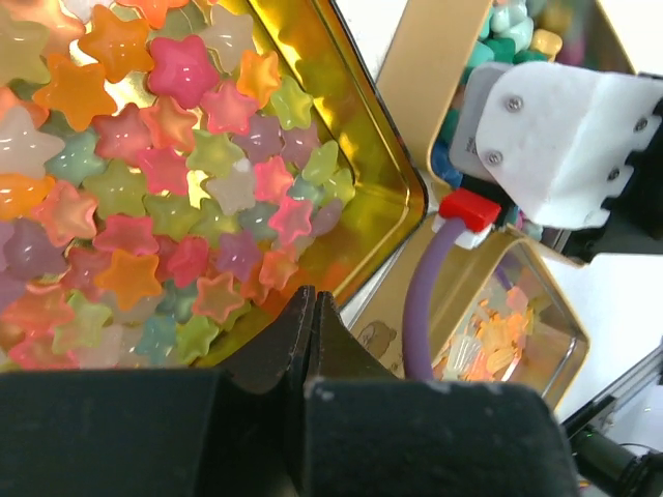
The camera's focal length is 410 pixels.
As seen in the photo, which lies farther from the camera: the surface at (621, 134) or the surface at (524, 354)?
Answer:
the surface at (524, 354)
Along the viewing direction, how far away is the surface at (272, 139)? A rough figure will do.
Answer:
161 mm
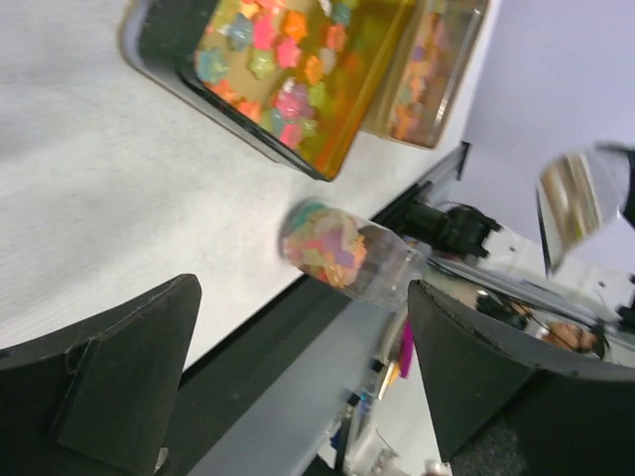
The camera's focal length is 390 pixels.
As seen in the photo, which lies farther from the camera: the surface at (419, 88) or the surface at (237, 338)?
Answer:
the surface at (419, 88)
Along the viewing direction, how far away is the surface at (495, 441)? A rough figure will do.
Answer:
76 mm
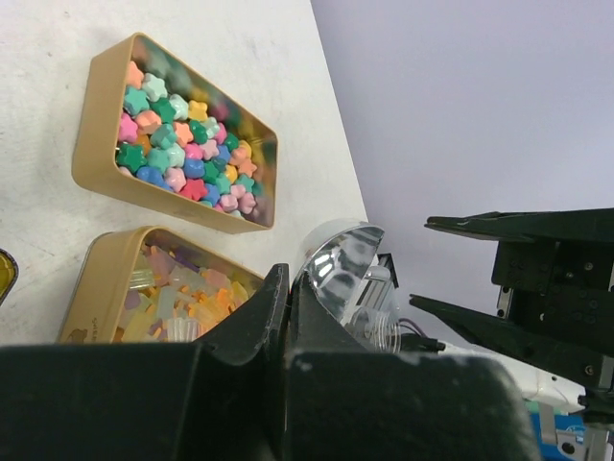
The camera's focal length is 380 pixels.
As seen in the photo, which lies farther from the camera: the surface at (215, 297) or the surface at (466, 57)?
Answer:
the surface at (466, 57)
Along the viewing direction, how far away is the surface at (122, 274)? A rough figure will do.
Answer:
248 mm
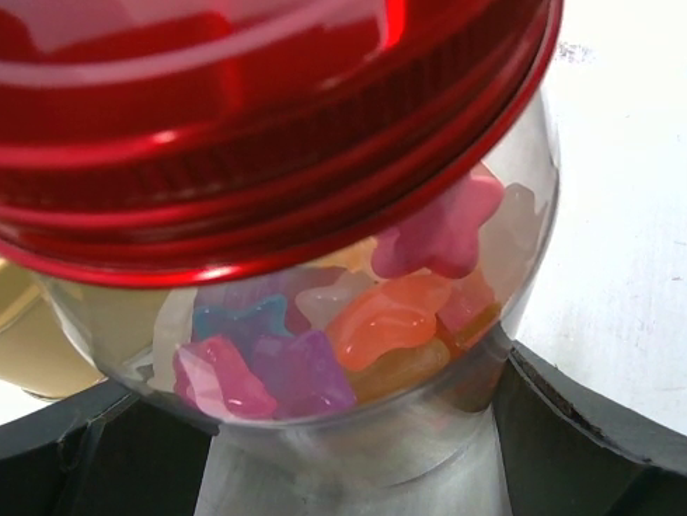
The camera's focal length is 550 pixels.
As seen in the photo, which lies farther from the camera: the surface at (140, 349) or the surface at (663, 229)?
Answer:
the surface at (663, 229)
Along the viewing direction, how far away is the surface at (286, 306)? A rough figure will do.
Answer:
68 mm
